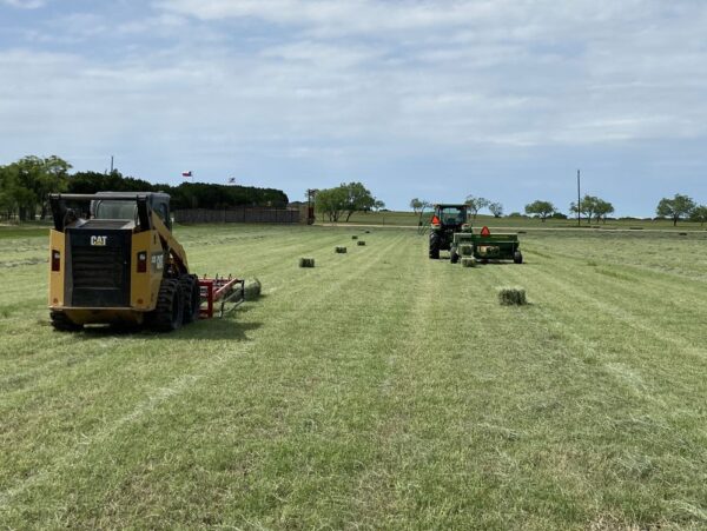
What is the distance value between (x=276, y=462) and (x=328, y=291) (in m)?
12.5

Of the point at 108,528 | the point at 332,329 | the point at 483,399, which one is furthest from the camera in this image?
the point at 332,329

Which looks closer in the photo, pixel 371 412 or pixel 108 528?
pixel 108 528

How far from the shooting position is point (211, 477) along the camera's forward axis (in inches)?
201

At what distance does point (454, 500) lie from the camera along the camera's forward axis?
475 centimetres

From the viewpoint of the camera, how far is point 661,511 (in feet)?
15.4

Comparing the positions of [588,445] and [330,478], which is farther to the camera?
[588,445]

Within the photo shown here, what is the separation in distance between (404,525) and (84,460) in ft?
8.15

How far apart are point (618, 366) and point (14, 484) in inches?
282

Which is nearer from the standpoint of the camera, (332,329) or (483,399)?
(483,399)

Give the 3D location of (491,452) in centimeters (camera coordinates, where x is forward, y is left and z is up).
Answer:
(578, -109, -147)

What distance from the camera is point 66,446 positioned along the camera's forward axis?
18.8ft

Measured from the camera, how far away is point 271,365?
9.00 m

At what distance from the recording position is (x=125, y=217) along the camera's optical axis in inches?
478

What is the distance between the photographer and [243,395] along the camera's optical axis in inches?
293

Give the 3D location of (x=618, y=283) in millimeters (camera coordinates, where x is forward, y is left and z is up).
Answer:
(21547, -7752, -518)

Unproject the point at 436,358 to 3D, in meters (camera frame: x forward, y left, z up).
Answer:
(9.65, -1.09, -1.22)

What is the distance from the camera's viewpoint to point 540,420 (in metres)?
6.72

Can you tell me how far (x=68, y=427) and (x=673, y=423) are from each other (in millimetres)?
5378

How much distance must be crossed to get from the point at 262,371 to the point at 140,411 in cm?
207

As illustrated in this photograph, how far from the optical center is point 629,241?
2478 inches

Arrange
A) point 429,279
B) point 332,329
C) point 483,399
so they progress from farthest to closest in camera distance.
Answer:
point 429,279 → point 332,329 → point 483,399

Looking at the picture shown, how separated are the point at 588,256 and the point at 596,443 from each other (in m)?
35.6
